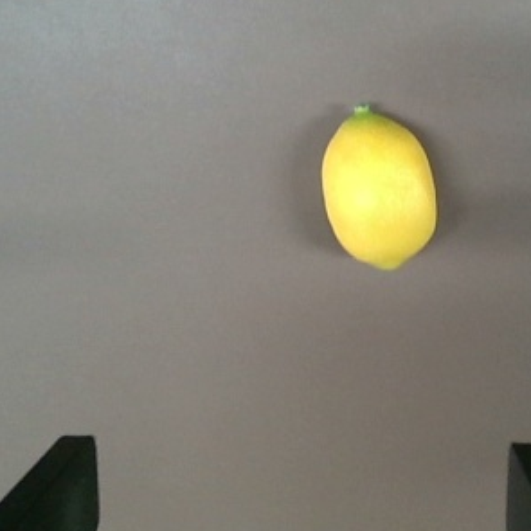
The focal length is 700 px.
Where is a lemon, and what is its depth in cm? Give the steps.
Position in the image: (380, 188)
Opposite edges: (379, 112), (379, 269)
Apparent span = 269 − 112 = 157 px
Actual span ≈ 8.8 cm
Depth = focal length × actual span / apparent span = 700 × 8.8 / 157 = 39.2 cm
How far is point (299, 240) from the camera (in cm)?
43.8
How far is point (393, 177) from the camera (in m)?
0.373
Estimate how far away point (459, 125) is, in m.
0.422
